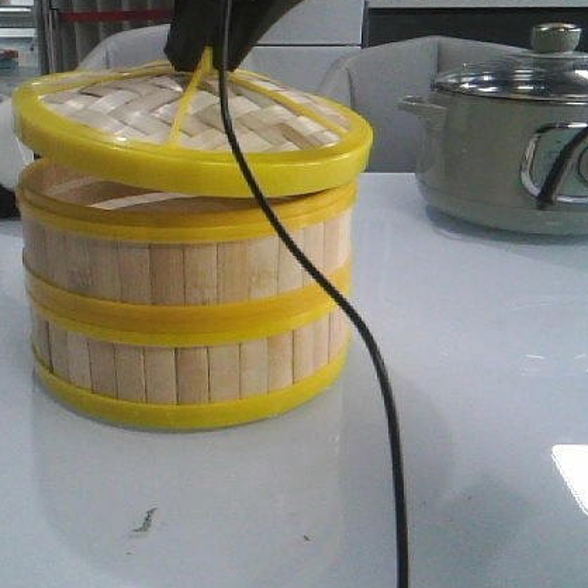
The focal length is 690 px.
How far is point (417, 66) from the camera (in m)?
1.11
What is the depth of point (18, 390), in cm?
45.0
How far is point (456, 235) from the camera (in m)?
0.73
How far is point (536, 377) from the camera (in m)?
0.46
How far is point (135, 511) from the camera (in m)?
0.34
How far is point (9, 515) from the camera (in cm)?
34.3
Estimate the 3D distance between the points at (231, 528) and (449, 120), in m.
0.52
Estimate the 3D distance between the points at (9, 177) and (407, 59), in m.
0.69
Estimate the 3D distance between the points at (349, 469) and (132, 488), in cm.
11.6
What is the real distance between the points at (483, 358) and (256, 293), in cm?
19.9
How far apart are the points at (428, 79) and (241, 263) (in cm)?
86.6
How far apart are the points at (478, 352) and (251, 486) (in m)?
0.22
